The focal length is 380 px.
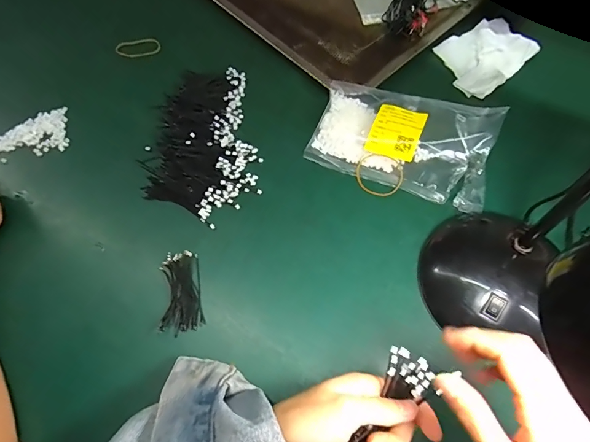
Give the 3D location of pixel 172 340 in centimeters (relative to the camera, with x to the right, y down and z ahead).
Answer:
(-11.1, 10.8, 34.2)

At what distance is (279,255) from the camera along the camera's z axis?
0.383 metres

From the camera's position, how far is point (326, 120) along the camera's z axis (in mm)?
428

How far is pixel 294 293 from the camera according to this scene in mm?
372

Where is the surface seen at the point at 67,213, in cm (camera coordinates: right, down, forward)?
(-24.1, -0.8, 40.3)

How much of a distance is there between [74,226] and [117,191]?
0.056 meters

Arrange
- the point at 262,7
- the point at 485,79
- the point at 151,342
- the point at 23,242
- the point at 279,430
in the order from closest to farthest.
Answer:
the point at 279,430
the point at 151,342
the point at 23,242
the point at 485,79
the point at 262,7

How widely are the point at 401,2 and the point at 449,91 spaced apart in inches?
5.40

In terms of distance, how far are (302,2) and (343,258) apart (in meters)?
0.370

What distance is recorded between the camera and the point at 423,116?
15.65 inches

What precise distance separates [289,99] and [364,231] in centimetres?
18.1

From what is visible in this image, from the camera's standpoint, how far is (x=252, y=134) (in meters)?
0.434

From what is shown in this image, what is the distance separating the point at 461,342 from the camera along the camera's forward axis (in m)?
0.241

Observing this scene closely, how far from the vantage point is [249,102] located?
45.2 cm

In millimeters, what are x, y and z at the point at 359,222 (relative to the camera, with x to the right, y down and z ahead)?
(67, 2, 395)

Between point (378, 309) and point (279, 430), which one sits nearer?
point (279, 430)

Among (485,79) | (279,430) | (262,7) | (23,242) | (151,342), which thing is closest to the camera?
(279,430)

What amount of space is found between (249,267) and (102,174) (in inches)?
7.87

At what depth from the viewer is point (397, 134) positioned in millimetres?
393

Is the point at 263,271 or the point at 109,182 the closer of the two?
the point at 263,271

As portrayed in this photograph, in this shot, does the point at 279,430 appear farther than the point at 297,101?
No

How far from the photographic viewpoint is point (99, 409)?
311 millimetres

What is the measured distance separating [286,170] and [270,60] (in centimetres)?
16.3
